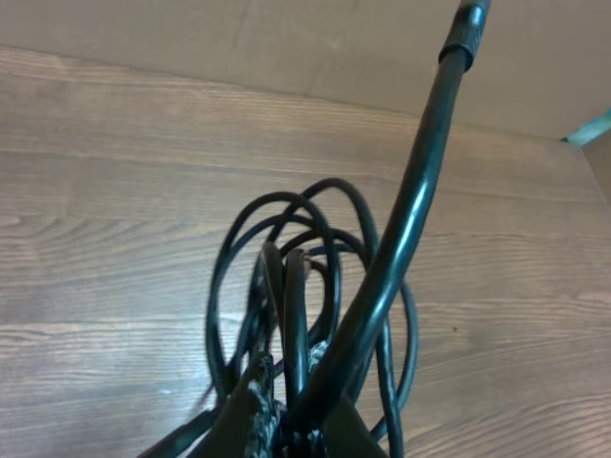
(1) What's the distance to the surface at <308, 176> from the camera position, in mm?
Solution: Looks like 649 mm.
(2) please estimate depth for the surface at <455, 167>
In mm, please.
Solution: Close to 800 mm.
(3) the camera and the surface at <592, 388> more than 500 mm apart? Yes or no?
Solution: Yes.
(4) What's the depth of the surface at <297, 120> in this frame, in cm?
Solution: That's 69.4 cm.
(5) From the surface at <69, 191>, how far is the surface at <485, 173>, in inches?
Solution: roughly 28.8 in
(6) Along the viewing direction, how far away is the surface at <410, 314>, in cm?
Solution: Its depth is about 59.9 cm.
